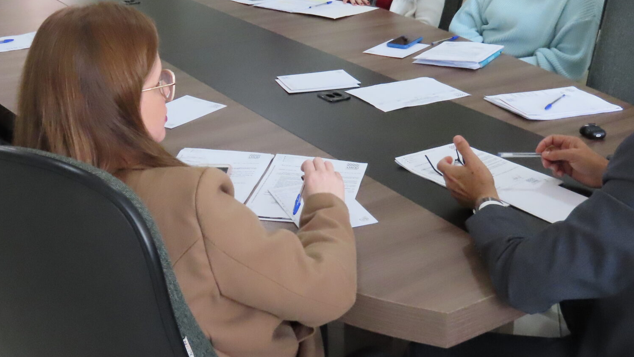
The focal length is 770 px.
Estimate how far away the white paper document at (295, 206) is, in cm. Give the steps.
Opposite edges: (268, 191), (377, 222)
Actual size ≈ 21.3 cm
Size in pixels = √((377 - 268)² + (222 - 191)²) = 113 px
Depth = focal length × actual size / size in pixels = 770 × 21.3 / 113 = 145.1 cm
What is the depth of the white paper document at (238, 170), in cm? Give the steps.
Opposite edges: (180, 149), (249, 195)
Actual size ≈ 17.7 cm
Size in pixels = √((249 - 180)² + (195 - 149)²) = 83 px
Depth = focal length × actual size / size in pixels = 770 × 17.7 / 83 = 164.2 cm
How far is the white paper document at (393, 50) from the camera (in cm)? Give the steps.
Opposite edges: (364, 51), (429, 45)
Actual size ≈ 21.0 cm
Size in pixels = √((429 - 364)² + (51 - 45)²) = 65 px
Depth = focal length × actual size / size in pixels = 770 × 21.0 / 65 = 248.8 cm
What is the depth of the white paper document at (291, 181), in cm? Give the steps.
Opposite edges: (258, 184), (356, 195)
Actual size ≈ 20.0 cm
Size in pixels = √((356 - 258)² + (195 - 184)²) = 99 px
Depth = focal length × actual size / size in pixels = 770 × 20.0 / 99 = 155.6 cm
